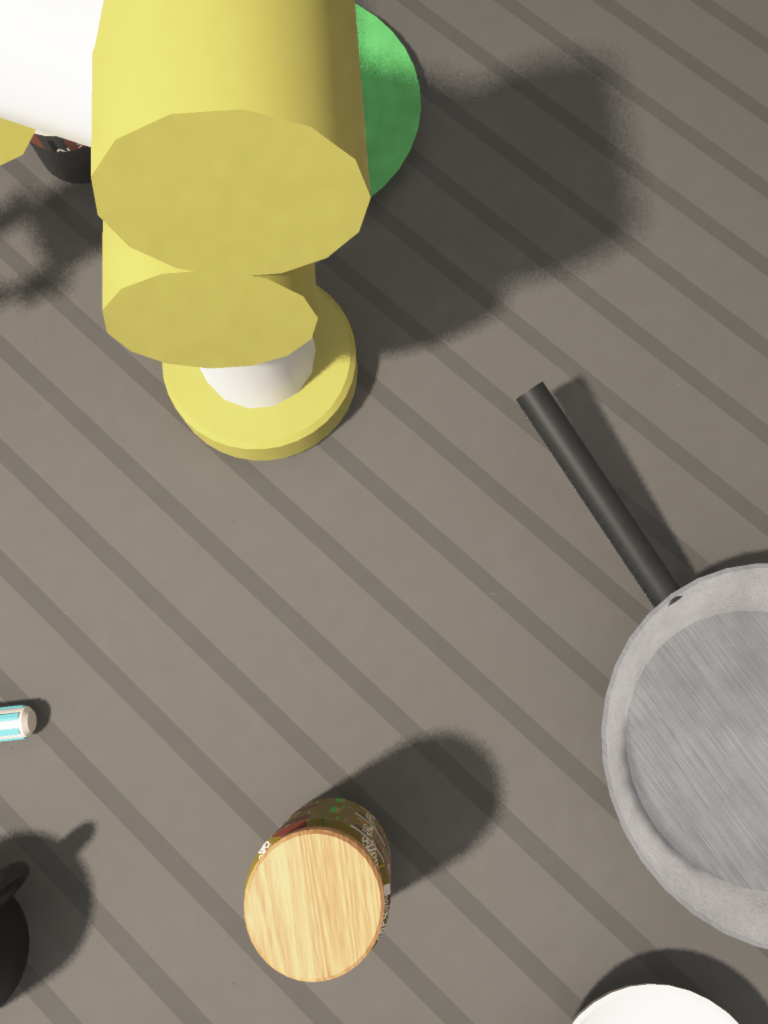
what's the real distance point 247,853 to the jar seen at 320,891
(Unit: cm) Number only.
14.8
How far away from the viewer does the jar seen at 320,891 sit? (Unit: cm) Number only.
42.0
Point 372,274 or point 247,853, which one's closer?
point 247,853
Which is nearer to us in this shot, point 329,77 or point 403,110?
point 329,77
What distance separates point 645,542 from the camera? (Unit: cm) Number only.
54.8
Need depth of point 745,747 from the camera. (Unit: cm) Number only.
56.1
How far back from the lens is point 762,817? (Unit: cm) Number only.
55.0
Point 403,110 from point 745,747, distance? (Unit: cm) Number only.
55.5
